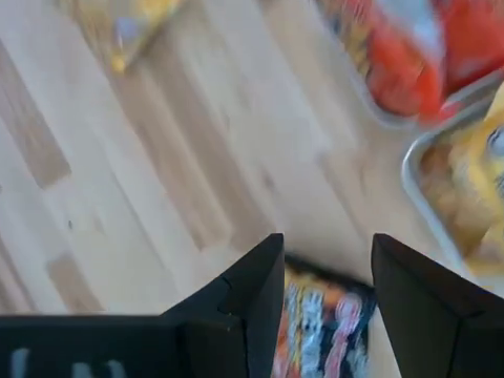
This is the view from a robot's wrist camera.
Operator: Tell the distance of the fingers tips to the Fire Noodle packet at 329,300. A rough figure will do.
Robot: 8 inches
